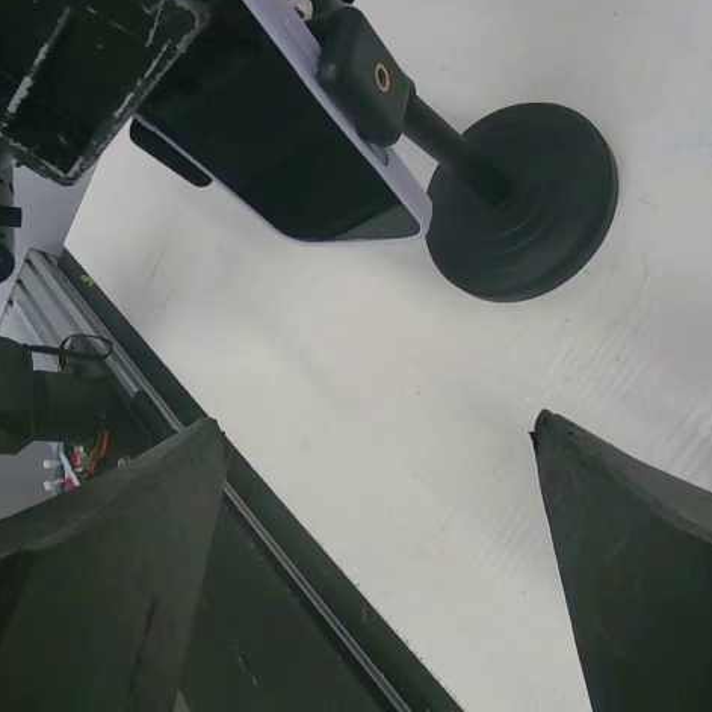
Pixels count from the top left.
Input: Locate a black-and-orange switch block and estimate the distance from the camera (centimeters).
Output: I can't see the black-and-orange switch block here.
